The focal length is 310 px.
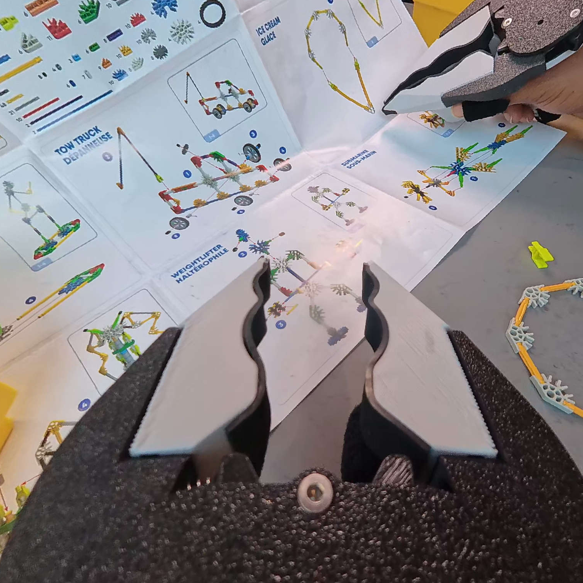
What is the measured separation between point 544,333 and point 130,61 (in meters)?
0.340

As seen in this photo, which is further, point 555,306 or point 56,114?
point 56,114

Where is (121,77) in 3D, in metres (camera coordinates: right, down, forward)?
(-0.122, -0.156, 0.246)

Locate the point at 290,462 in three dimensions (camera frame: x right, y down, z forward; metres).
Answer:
(0.001, 0.087, 0.154)

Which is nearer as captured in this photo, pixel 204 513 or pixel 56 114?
pixel 204 513

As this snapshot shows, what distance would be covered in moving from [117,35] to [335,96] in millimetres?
185

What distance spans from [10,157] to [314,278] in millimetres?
237

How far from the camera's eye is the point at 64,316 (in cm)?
22.7

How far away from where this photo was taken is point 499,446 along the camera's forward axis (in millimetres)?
59

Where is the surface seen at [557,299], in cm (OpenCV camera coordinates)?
(17.7, 0.6, 18.8)

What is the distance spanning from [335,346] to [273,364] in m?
0.039

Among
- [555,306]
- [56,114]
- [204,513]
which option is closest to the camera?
[204,513]

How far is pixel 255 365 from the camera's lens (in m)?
0.082

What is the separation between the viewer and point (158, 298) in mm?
228

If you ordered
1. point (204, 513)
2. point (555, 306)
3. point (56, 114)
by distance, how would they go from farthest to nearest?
1. point (56, 114)
2. point (555, 306)
3. point (204, 513)

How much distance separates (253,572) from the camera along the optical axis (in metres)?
0.043

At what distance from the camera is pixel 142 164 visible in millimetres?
275

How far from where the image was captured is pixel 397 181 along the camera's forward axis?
27.7 cm

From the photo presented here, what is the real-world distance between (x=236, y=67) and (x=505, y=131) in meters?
0.265

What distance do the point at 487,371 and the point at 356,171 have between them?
0.839 ft

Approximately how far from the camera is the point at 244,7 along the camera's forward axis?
26.1 cm

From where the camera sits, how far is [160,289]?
233mm
